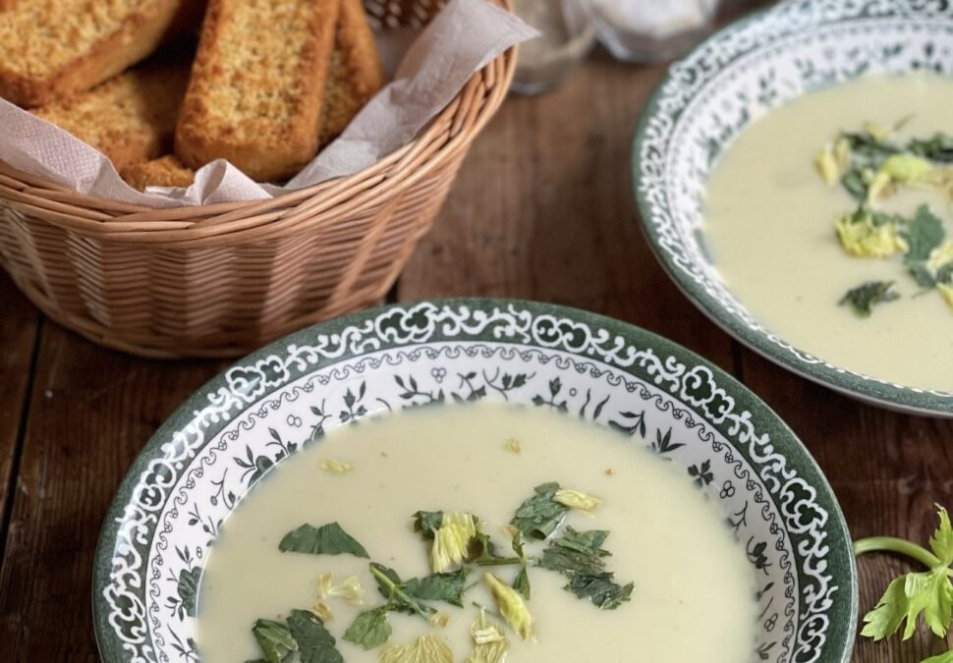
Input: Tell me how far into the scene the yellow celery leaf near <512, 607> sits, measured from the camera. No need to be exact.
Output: The yellow celery leaf near <512, 607> sits about 0.58 m away.
